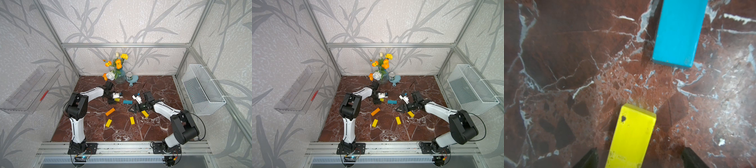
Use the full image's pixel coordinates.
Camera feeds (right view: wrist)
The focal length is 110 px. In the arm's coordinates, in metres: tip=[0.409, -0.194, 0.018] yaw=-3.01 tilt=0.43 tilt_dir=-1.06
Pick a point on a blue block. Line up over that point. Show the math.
Blue block: at (680, 27)
Going straight down, the gripper lands at: (640, 153)
Offset right in the image ≈ 0.029 m
Offset up in the image ≈ 0.093 m
Image right, in the arm's axes = (cos(yaw), sin(yaw)) = (cos(-3.01), sin(-3.01)) = (-0.991, -0.131)
Image up, in the arm's axes = (-sin(yaw), cos(yaw)) = (0.131, -0.991)
Move = offset right × image right + offset up × image up = 0.029 × (-0.991, -0.131) + 0.093 × (0.131, -0.991) = (-0.017, -0.096) m
New position = tip + move = (0.409, -0.194) + (-0.017, -0.096) = (0.392, -0.290) m
Length of the move = √((-0.017)² + (-0.096)²) = 0.097 m
Already lined up (within 0.02 m)? 0.097 ≥ 0.02, so no
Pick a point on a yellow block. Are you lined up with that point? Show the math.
Yellow block: at (628, 146)
Going straight down, the gripper lands at: (640, 153)
Offset right in the image ≈ -0.009 m
Offset up in the image ≈ 0.008 m
Image right, in the arm's axes = (cos(yaw), sin(yaw)) = (cos(-3.01), sin(-3.01)) = (-0.991, -0.131)
Image up, in the arm's axes = (-sin(yaw), cos(yaw)) = (0.131, -0.991)
Move = offset right × image right + offset up × image up = -0.009 × (-0.991, -0.131) + 0.008 × (0.131, -0.991) = (0.010, -0.007) m
New position = tip + move = (0.409, -0.194) + (0.010, -0.007) = (0.419, -0.201) m
Length of the move = √(0.010² + (-0.007)²) = 0.012 m
Lined up (within 0.02 m)? 0.012 < 0.02, so yes
